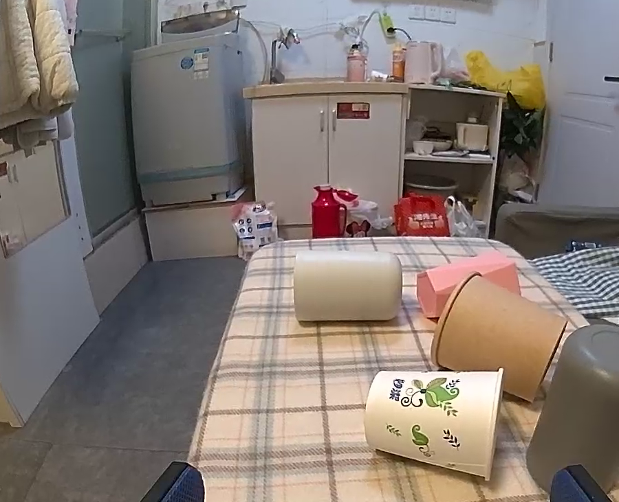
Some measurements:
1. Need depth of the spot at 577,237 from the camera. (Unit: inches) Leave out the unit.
42.0
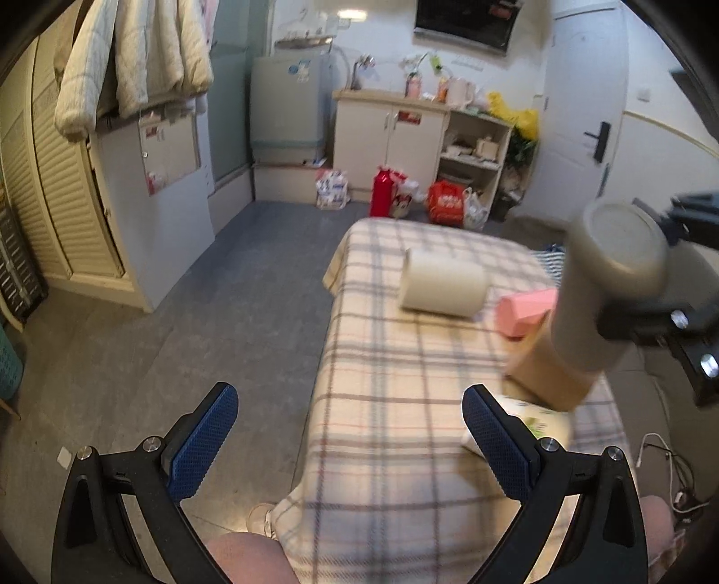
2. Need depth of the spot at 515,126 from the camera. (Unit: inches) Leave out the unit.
54.7
